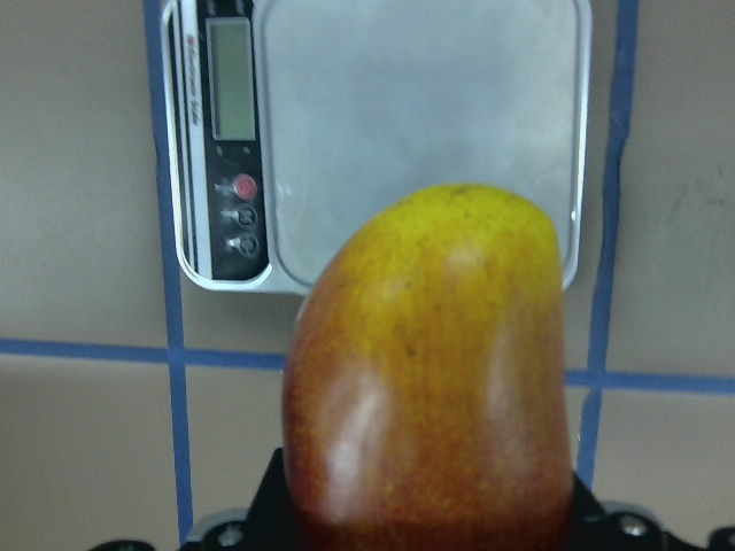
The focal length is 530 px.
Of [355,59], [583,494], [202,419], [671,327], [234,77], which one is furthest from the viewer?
[202,419]

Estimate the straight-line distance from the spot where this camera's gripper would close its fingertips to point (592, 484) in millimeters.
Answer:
196

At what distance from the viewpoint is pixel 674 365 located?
28.9 centimetres

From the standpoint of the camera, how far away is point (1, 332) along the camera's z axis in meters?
0.329

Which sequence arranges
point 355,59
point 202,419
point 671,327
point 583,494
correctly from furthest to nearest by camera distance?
point 202,419
point 671,327
point 355,59
point 583,494

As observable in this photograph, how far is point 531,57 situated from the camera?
0.234 m

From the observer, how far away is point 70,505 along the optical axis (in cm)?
34.7

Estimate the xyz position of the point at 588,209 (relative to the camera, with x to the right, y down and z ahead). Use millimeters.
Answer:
(114, -36, 279)

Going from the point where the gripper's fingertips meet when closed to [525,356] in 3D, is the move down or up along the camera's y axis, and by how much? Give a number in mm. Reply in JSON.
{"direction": "up", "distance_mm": 37}

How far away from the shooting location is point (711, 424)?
0.293 meters

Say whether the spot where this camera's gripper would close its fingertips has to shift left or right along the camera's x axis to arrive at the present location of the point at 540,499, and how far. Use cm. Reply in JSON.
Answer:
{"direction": "right", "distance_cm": 2.8}

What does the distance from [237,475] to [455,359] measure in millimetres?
247

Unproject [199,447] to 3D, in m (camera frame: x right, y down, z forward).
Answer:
(-0.105, 0.104, 0.328)

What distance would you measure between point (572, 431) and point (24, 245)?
1.108 feet

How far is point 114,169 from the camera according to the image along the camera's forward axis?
302mm

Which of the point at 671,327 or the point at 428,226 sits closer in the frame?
the point at 428,226

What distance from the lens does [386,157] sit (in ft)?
0.815

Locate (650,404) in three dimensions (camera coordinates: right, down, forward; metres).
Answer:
(0.155, 0.070, 0.294)

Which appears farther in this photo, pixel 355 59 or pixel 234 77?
pixel 234 77

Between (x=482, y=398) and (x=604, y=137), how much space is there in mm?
198

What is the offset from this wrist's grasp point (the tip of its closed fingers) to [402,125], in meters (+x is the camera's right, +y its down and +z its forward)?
(0.002, -0.127, 0.085)

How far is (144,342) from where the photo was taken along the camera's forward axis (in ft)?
1.048

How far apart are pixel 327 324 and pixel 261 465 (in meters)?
0.224

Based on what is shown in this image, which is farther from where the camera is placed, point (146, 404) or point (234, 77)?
point (146, 404)

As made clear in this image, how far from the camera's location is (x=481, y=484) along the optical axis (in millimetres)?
125

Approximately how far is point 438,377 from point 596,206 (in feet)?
0.629

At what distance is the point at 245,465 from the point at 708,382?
0.269 m
